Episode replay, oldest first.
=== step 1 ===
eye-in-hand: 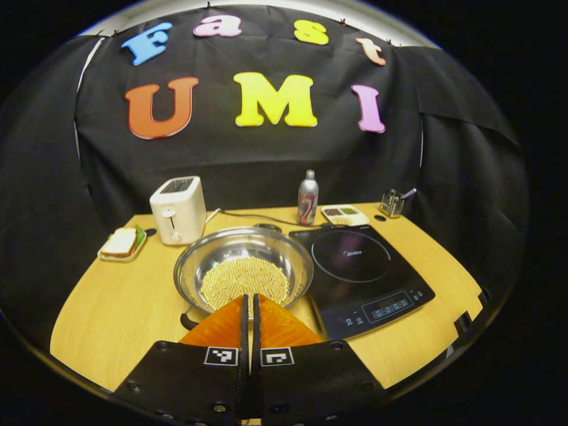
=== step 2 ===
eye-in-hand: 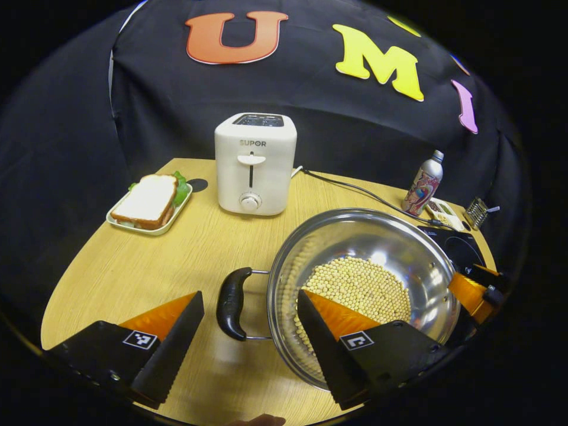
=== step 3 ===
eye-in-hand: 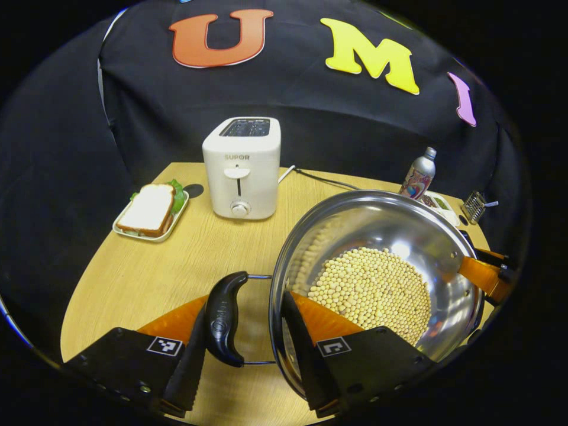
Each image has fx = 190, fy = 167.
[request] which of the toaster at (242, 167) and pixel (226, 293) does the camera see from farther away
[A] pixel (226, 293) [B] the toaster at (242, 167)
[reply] [B] the toaster at (242, 167)
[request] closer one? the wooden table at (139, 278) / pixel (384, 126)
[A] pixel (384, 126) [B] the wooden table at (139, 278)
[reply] [B] the wooden table at (139, 278)
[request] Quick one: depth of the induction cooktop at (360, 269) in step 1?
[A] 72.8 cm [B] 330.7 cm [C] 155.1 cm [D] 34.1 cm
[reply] [D] 34.1 cm
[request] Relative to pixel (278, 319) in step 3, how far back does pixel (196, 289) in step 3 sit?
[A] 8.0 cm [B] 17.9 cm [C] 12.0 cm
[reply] [C] 12.0 cm
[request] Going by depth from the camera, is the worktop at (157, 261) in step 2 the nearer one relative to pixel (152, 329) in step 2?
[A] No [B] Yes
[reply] [A] No
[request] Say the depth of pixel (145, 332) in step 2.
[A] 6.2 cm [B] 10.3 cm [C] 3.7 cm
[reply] [A] 6.2 cm
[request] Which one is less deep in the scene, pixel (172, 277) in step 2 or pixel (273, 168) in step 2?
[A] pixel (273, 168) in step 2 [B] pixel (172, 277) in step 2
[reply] [B] pixel (172, 277) in step 2
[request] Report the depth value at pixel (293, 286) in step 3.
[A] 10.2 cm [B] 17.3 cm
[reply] [B] 17.3 cm
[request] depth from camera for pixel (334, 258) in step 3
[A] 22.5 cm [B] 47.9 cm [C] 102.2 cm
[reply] [A] 22.5 cm
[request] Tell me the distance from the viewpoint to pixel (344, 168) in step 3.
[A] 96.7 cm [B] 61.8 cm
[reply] [B] 61.8 cm
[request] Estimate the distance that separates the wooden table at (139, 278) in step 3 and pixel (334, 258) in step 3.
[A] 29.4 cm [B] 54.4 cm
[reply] [A] 29.4 cm
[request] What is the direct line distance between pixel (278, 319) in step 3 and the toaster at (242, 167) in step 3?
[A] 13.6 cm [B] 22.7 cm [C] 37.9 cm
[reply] [B] 22.7 cm
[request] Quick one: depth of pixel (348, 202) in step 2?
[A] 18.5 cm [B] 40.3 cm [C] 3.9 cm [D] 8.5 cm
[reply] [B] 40.3 cm
